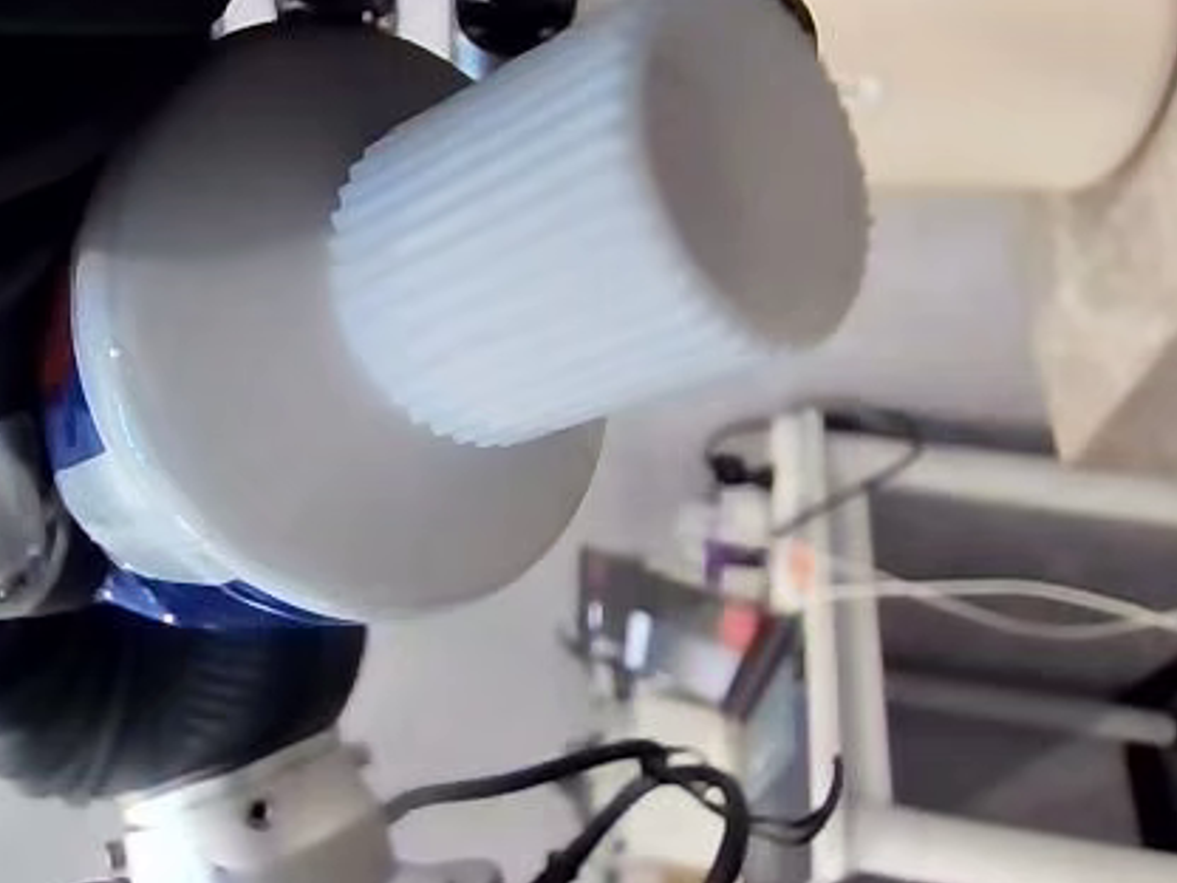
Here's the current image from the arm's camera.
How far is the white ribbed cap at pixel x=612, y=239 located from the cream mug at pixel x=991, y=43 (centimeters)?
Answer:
The white ribbed cap at pixel x=612, y=239 and the cream mug at pixel x=991, y=43 are 22.0 centimeters apart.
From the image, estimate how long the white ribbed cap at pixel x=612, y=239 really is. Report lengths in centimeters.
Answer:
Measured along its longest side, the white ribbed cap at pixel x=612, y=239 is about 5.0 centimeters.
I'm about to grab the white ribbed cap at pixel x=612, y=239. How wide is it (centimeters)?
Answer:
To fit around the white ribbed cap at pixel x=612, y=239, the fingers should spread 3.2 centimeters.
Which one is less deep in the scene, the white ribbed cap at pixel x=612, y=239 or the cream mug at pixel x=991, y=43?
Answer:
Of the cream mug at pixel x=991, y=43 and the white ribbed cap at pixel x=612, y=239, the one nearer the lens is the white ribbed cap.
